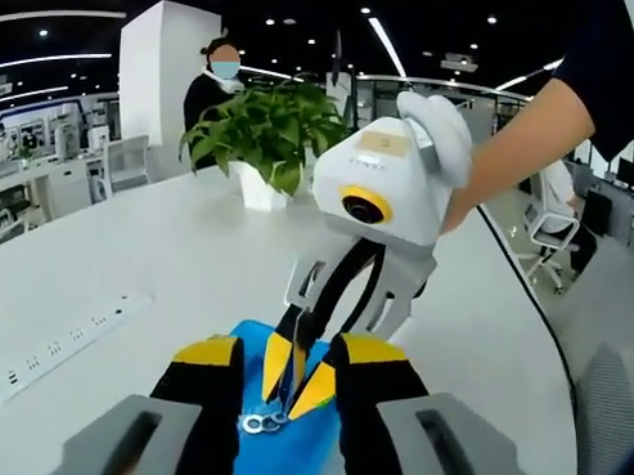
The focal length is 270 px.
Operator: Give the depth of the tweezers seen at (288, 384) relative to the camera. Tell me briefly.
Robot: 15.1 centimetres or so.
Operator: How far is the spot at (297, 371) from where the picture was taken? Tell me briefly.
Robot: The spot at (297, 371) sits about 15.1 centimetres away.
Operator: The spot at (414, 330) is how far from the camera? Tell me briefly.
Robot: It's roughly 31.2 centimetres from the lens.
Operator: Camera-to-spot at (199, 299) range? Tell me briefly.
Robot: Roughly 34.7 centimetres.
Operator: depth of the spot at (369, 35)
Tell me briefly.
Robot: I'd estimate 368.2 centimetres.
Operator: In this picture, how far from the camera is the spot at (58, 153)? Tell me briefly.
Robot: It's roughly 182.9 centimetres from the lens.
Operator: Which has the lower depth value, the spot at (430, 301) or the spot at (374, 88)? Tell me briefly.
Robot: The spot at (430, 301), I think.
